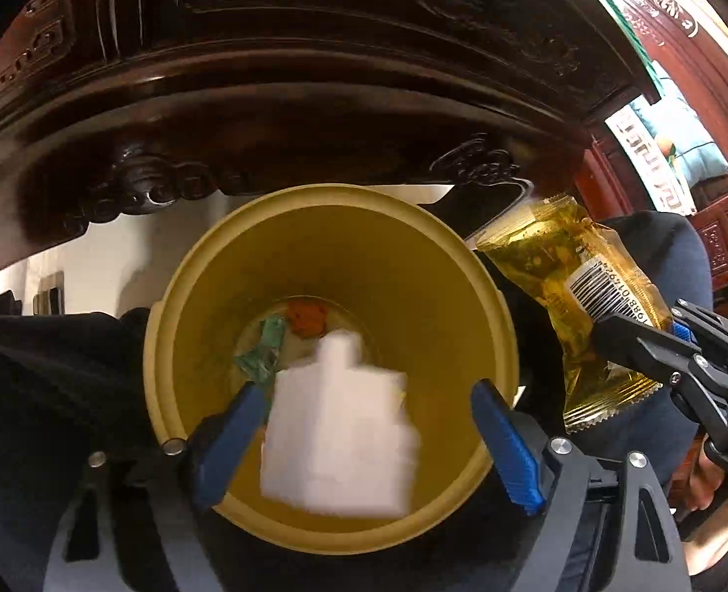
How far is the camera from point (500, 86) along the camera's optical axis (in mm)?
182

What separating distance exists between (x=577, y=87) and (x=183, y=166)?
0.345 metres

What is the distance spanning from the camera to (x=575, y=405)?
102mm

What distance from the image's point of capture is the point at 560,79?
17.8 cm

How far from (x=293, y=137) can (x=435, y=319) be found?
8.75 inches

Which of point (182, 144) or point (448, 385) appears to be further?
point (448, 385)

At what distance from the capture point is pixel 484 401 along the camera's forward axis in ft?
0.328

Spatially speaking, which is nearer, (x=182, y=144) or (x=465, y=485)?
(x=182, y=144)

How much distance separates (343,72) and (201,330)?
0.681ft

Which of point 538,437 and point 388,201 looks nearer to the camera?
point 538,437

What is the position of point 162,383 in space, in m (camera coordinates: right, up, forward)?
(-0.124, -0.053, 0.152)

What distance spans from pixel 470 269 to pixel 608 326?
181 mm

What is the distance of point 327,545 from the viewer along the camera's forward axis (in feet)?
0.515

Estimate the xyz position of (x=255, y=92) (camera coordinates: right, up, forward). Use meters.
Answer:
(-0.063, 0.117, 0.138)

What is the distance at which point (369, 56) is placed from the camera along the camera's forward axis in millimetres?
140

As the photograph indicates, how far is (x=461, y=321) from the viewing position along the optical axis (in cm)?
28.4

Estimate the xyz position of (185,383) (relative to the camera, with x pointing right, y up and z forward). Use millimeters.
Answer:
(-127, -61, 182)

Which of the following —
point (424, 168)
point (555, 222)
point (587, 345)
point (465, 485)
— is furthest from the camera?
point (424, 168)

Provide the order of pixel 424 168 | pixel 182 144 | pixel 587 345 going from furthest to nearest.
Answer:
1. pixel 424 168
2. pixel 182 144
3. pixel 587 345

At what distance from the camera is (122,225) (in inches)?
14.86

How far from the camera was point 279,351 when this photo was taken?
0.366 metres

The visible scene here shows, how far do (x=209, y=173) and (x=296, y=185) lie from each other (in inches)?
2.74

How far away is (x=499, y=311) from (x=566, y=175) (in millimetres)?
262
